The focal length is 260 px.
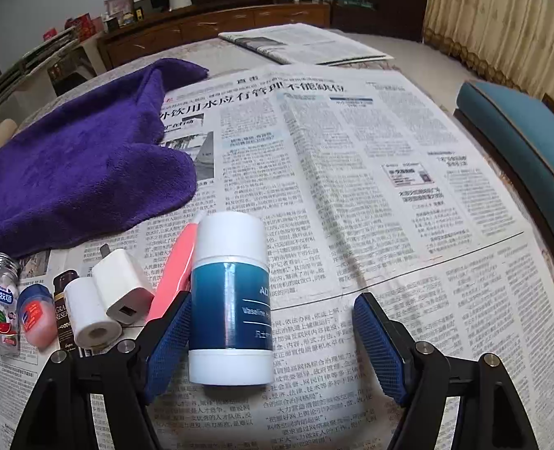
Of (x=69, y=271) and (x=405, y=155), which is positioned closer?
(x=69, y=271)

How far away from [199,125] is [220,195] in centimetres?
9.3

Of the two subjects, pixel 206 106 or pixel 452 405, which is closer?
pixel 452 405

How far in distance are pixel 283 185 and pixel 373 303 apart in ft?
0.320

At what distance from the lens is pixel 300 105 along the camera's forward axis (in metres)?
0.218

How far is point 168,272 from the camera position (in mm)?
123

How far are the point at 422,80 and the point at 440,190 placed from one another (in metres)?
1.596

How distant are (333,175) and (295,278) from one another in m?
0.078

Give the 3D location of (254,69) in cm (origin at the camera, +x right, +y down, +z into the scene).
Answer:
(-2.6, -18.9, 26.6)

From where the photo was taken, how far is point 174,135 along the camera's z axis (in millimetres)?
207

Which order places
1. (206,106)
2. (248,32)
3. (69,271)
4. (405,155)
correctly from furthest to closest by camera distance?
(248,32), (206,106), (405,155), (69,271)

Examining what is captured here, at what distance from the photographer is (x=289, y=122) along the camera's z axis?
202 mm

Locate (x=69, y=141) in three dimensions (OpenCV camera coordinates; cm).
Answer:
(-25.3, -10.4, 22.2)

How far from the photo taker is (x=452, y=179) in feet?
0.553

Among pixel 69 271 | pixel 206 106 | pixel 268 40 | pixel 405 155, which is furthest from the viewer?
pixel 268 40

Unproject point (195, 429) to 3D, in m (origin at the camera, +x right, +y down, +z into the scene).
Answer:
(-0.039, 0.099, 0.089)

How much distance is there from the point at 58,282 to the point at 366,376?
19.2 cm

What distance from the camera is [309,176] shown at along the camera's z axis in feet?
0.558

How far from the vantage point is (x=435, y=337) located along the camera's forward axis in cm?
10.5

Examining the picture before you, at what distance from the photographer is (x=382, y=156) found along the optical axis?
0.596 feet

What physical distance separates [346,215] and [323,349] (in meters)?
0.079

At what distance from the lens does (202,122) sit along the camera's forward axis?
215 millimetres

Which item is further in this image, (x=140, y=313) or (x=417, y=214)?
(x=417, y=214)
